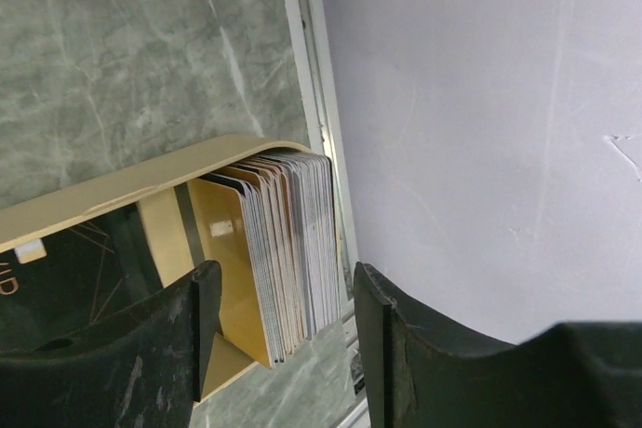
1. If a robot mixed up left and right and fetched what it thought was the right one of the dark card at (50, 278) and the credit cards at (291, 247) in this image, which would it bring, the dark card at (50, 278) or the credit cards at (291, 247)?
the dark card
2. After swapping the dark card at (50, 278) with the credit cards at (291, 247), is the dark card at (50, 278) on the right or left side of the credit cards at (291, 247), as seen by the camera?
right
3. Would lifting the tan tray at (86, 210) straight up in the picture leave it on the left side of the image?
yes
